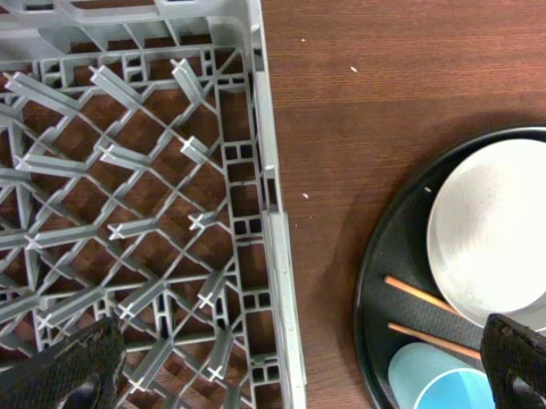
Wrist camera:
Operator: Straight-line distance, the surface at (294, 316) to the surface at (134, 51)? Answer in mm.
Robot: ~261 mm
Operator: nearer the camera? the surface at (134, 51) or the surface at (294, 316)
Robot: The surface at (294, 316) is nearer.
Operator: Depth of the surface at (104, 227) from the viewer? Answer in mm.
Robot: The depth is 339 mm.
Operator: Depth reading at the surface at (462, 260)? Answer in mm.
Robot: 344 mm or so.
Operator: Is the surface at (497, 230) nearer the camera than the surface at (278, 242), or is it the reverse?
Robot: The surface at (278, 242), by the look of it.
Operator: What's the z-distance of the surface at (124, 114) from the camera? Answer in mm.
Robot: It's about 337 mm away.
